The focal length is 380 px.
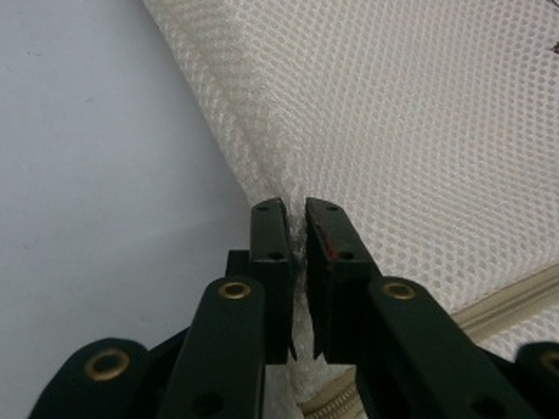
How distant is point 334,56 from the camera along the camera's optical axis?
173mm

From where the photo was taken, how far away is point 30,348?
0.106m

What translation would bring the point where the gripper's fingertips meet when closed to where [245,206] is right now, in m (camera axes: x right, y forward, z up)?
(-0.016, 0.028, 0.007)

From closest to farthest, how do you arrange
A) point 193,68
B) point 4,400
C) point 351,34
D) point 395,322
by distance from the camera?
point 395,322 < point 4,400 < point 193,68 < point 351,34

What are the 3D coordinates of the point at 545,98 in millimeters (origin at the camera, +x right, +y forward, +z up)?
(129, 190, 54)

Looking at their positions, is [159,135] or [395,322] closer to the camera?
[395,322]

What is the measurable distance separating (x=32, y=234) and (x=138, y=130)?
54 millimetres

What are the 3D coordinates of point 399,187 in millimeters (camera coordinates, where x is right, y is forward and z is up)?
(47, 153, 9)

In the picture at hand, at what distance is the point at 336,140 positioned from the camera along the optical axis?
15.5 cm

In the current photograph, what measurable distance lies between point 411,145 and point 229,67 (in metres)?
0.087

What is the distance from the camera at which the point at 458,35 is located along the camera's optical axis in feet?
0.652

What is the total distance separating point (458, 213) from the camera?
6.01 inches

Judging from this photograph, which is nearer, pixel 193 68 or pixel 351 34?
pixel 193 68

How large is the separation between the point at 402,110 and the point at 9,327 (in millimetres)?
170

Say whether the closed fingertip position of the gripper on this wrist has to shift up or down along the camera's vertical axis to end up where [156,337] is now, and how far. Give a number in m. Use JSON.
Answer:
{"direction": "down", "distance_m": 0.033}

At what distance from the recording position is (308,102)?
6.30 inches

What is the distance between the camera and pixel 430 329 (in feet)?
0.207

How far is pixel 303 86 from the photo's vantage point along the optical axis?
0.163 meters

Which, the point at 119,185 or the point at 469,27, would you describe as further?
the point at 469,27

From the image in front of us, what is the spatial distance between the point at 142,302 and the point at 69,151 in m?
0.063

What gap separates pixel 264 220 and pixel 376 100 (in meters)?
0.105

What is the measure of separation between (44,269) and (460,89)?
0.192 m

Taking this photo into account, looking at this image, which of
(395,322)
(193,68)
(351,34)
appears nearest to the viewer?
(395,322)

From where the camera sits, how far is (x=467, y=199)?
159 millimetres

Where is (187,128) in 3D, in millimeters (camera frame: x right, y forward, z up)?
(-37, 149, 33)

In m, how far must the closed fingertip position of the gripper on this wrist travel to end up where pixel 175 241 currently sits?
0.043

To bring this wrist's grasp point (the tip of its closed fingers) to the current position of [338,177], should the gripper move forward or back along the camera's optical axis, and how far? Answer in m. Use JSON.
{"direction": "forward", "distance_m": 0.032}
